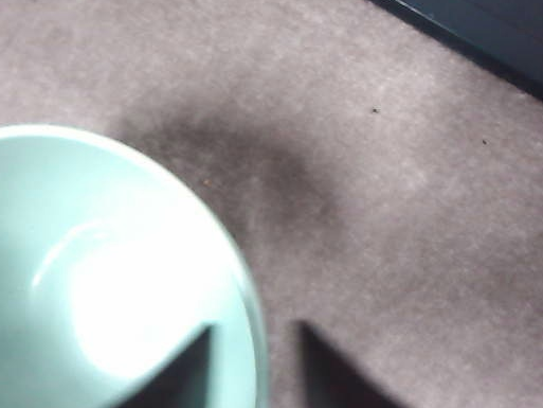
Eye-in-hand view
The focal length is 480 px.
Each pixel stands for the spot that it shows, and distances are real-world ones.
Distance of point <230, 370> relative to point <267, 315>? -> Around 3.0 cm.
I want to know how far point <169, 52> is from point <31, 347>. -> Around 11.3 cm.
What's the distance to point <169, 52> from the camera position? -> Around 16.8 cm.
